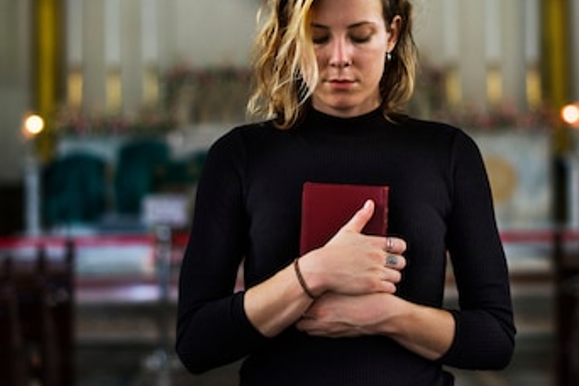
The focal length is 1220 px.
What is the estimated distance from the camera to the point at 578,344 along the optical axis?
17.8 ft

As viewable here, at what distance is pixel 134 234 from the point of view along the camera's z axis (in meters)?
11.2

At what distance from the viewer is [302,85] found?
1.59 m

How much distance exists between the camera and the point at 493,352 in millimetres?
1553

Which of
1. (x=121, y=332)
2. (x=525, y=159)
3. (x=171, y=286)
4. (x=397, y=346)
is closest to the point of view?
(x=397, y=346)

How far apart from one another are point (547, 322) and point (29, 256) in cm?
489

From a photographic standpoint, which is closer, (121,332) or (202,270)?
(202,270)

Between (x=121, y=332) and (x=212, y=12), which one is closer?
(x=121, y=332)

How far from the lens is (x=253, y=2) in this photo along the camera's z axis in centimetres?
1387

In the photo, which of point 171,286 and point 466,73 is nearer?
point 171,286

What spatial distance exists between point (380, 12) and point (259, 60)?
17 cm

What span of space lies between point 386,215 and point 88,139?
35.4ft

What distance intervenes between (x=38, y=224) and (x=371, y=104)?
10667mm

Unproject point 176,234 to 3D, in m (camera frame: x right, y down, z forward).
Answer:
(-0.80, 0.29, 8.70)

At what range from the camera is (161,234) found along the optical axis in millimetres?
8071

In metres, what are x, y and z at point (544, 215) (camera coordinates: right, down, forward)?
(2.45, 0.22, 11.63)

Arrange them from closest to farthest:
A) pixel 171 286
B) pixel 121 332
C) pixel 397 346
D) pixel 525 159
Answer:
pixel 397 346
pixel 121 332
pixel 171 286
pixel 525 159

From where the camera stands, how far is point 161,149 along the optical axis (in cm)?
1200

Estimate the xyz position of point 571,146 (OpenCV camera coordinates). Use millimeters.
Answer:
(3065, -506, 13119)

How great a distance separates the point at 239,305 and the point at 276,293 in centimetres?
6

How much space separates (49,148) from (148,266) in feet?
11.7

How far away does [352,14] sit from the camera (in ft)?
4.98

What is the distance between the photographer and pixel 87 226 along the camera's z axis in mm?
11750
